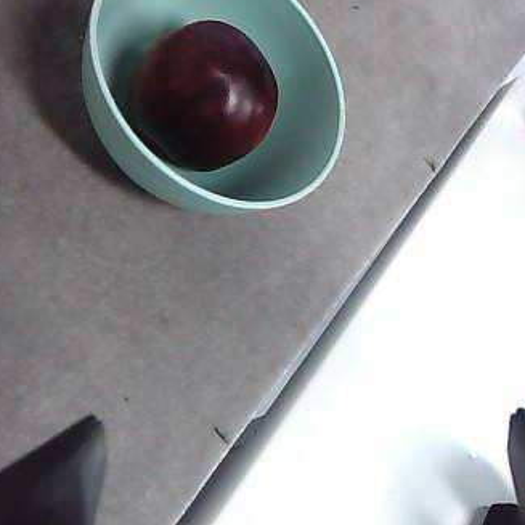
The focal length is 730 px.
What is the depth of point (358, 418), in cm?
36.3
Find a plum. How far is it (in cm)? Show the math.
Position in the image: (204, 95)
Endpoints: (156, 44), (257, 145)
Span in the image = √((257 − 156)² + (145 − 44)²) = 143 px
Physical span ≈ 5.9 cm
Distance = focal length × physical span / span in the image = 730 × 5.9 / 143 = 30.1 cm
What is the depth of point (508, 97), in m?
0.514
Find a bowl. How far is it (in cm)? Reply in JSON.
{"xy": [315, 145], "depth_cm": 33.3}
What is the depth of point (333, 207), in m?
0.392
